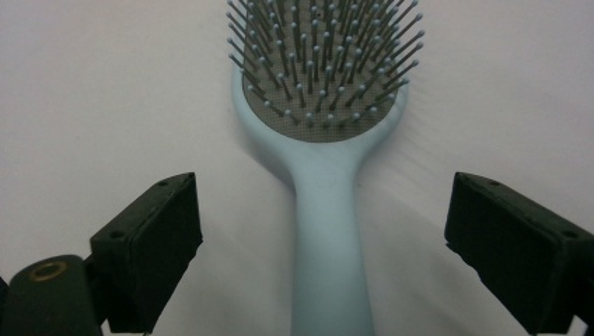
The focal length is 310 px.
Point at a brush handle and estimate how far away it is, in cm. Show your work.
Location: (331, 297)
Opposite edges: (296, 248), (360, 248)
Size in the image = 360 − 296 = 64 px
Real size ≈ 2.5 cm
Depth = focal length × real size / size in the image = 310 × 2.5 / 64 = 12.1 cm
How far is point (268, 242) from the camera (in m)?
0.143
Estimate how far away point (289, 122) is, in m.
0.132
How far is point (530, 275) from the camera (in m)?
0.069
